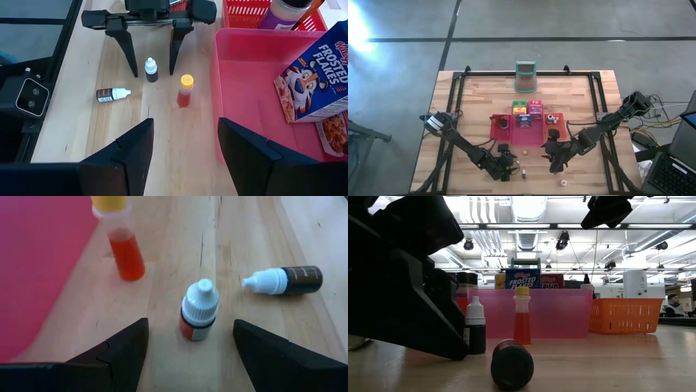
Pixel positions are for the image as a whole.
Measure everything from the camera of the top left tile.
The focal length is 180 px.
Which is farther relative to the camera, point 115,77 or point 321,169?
point 115,77

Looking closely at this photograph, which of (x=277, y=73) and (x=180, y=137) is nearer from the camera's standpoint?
(x=180, y=137)

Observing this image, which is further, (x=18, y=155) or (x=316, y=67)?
(x=18, y=155)

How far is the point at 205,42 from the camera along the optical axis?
12.65 inches

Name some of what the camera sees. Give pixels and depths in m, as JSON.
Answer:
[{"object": "pink tray", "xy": [244, 71], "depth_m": 0.296}]

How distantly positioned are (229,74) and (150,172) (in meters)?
0.193

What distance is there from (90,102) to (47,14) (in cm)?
168.9

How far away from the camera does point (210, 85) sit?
0.284 m

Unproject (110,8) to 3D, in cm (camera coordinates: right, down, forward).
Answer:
(-12.8, -17.8, 35.6)

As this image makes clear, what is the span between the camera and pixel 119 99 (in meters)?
0.272

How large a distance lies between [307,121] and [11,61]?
0.862 m

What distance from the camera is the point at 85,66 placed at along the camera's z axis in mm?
296

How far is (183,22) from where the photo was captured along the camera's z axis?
25.1 cm

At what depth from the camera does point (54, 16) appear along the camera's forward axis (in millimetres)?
1473

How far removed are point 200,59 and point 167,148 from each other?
0.158 m

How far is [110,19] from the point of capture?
0.238 meters

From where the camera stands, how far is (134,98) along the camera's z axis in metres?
0.273

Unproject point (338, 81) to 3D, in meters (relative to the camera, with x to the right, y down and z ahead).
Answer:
(0.167, -0.016, 0.177)
